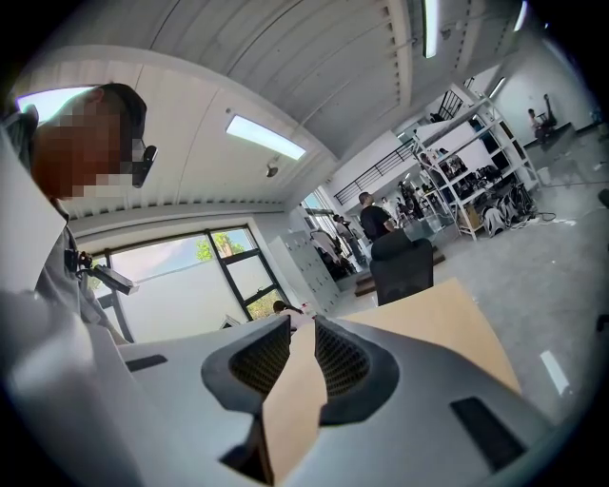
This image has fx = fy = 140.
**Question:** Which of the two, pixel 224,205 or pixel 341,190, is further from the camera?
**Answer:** pixel 341,190

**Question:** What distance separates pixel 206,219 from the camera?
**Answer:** 222 cm

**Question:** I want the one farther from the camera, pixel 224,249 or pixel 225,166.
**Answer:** pixel 224,249

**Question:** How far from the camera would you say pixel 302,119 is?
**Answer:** 167 cm

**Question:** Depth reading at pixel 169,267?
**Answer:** 175 cm

